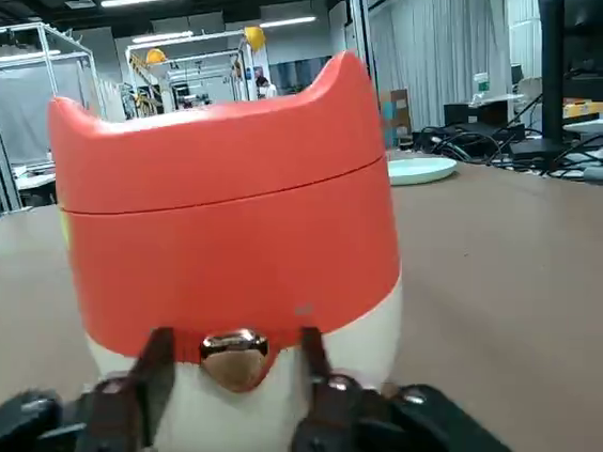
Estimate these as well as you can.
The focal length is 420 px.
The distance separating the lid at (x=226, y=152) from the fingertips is 0.071 m.
